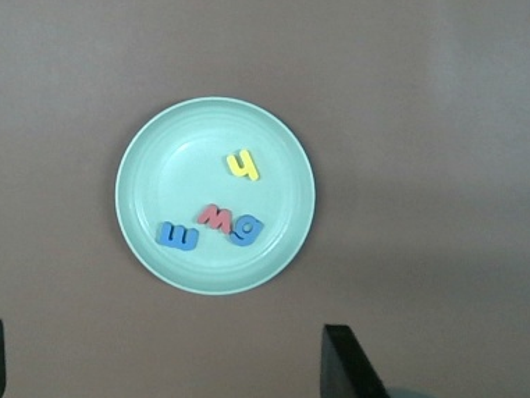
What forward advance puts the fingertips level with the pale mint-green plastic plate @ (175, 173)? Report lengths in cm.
40cm

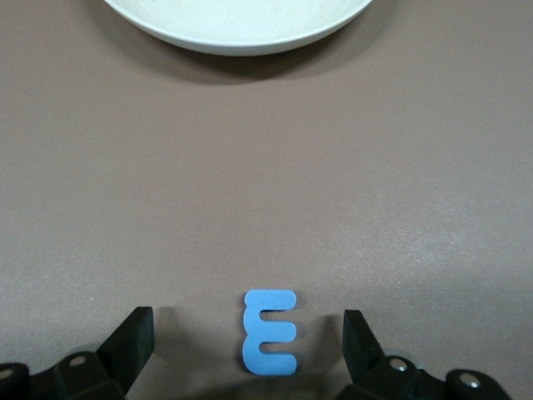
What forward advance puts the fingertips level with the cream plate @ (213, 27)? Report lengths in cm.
5cm

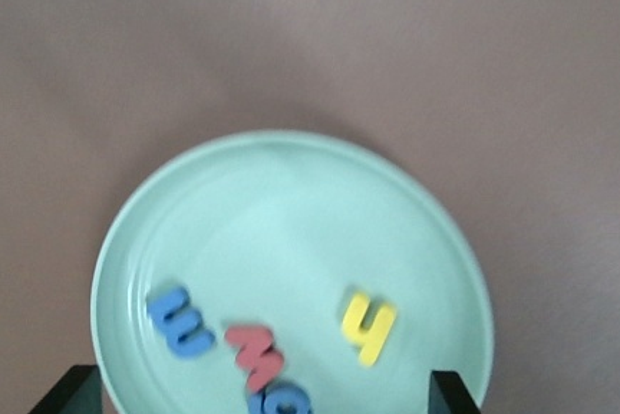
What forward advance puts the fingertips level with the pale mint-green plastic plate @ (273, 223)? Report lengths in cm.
12cm

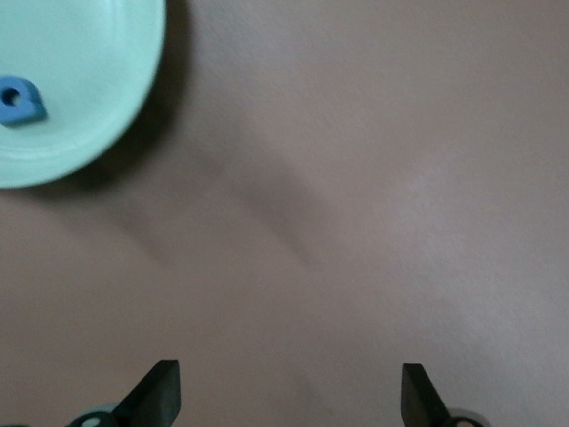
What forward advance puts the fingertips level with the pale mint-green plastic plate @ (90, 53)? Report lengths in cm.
7cm

